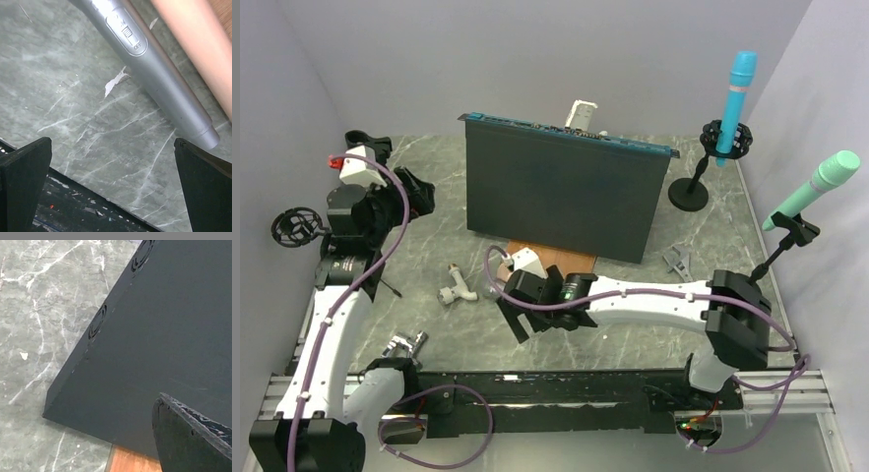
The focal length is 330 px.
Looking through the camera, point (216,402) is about thirty-seven centimetres away.
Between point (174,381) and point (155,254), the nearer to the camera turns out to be point (155,254).
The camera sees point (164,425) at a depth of fourteen centimetres.
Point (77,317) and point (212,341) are twenty-three centimetres apart.
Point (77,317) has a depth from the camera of fifty centimetres.
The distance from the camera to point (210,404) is thirty-eight centimetres.
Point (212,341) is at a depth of thirty-two centimetres.
